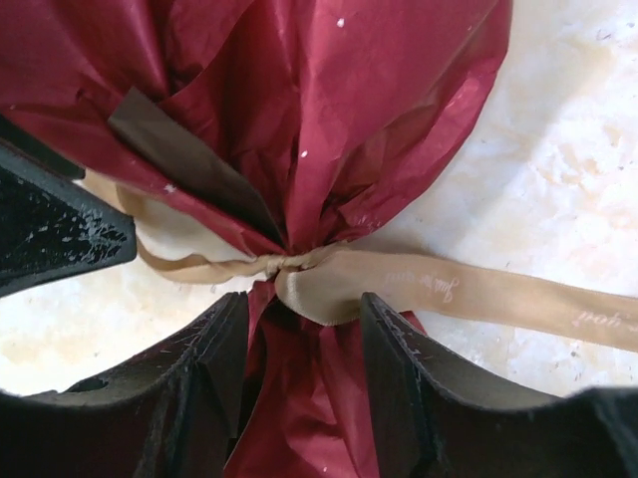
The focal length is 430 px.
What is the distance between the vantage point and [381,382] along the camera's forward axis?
106 mm

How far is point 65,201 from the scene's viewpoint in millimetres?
108

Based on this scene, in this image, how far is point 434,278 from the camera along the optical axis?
204 mm

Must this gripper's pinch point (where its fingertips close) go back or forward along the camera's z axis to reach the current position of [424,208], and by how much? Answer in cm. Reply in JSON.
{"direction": "forward", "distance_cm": 7.0}

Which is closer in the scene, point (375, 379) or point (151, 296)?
point (375, 379)

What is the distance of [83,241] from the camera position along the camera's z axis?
11.5cm

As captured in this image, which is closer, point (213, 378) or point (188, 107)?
point (213, 378)

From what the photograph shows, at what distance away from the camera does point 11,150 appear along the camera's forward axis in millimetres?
98

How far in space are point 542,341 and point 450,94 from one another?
0.133 m

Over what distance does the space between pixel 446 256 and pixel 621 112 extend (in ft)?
0.365

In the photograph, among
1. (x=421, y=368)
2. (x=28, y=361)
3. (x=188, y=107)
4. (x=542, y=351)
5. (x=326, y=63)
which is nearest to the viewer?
(x=421, y=368)

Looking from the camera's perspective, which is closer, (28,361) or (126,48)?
(126,48)

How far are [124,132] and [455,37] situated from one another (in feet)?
0.347

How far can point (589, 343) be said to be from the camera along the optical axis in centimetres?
20.9

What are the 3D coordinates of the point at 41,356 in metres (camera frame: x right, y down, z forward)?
(-0.154, 0.065, 0.233)

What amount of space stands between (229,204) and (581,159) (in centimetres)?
17.5

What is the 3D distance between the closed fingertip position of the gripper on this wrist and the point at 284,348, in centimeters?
4.7

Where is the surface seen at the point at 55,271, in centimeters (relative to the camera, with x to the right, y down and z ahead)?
(-7.0, 0.9, 11.3)

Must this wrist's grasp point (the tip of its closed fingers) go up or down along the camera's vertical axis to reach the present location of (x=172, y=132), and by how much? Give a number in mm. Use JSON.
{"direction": "up", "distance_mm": 55}

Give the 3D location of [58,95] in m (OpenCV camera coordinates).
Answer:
(-0.094, -0.052, 0.153)

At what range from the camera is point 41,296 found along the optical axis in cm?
23.5

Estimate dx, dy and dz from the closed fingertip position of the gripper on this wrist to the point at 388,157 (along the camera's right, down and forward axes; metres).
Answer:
(0.031, -0.051, 0.006)

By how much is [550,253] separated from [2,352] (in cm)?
29.7

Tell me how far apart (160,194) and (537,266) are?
177mm

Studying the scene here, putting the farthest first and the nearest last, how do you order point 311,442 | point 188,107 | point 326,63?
point 311,442 > point 188,107 > point 326,63

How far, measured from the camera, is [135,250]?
12.7 centimetres

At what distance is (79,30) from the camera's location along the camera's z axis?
151mm
